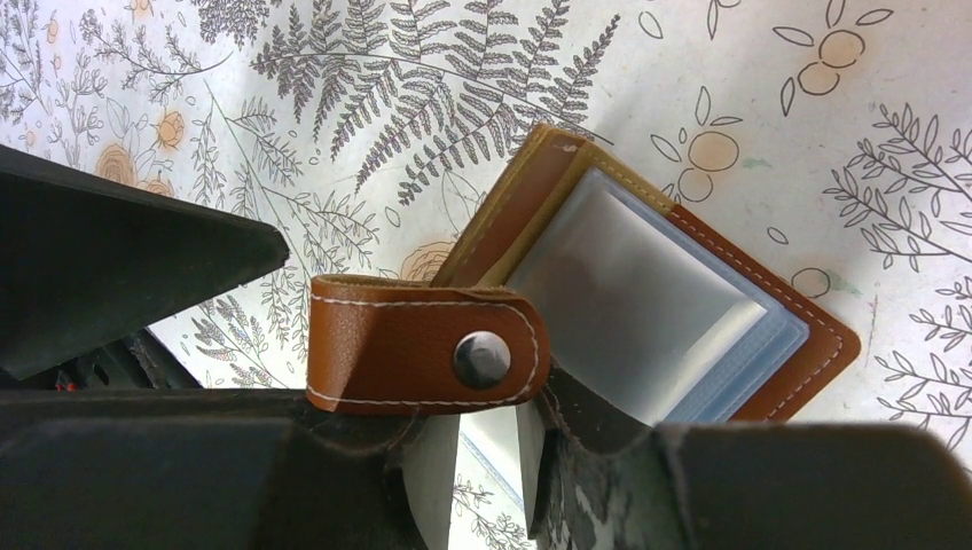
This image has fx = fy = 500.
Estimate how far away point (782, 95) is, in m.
0.128
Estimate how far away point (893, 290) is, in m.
0.120
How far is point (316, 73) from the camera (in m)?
0.197
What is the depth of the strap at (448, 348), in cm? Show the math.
Physical span ≈ 3.9 cm
Edges: (309, 343), (548, 352)
Span in the image = √((548 − 309)² + (352 − 343)²) = 239 px
Depth = focal length × physical span / span in the image = 500 × 3.9 / 239 = 8.2 cm
